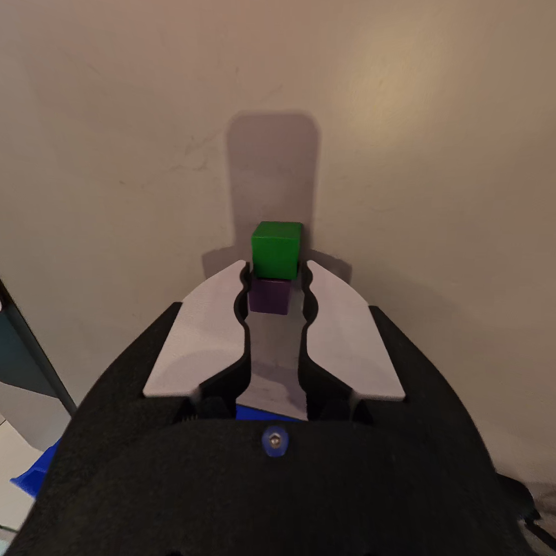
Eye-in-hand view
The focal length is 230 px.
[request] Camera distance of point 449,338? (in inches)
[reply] 6.5 in
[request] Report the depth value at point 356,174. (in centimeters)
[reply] 12.1 cm
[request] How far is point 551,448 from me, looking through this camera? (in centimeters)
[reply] 20.7 cm
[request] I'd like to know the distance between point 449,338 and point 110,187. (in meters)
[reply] 0.250 m
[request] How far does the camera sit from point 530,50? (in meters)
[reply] 0.089 m
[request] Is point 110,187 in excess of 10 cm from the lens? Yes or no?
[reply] yes
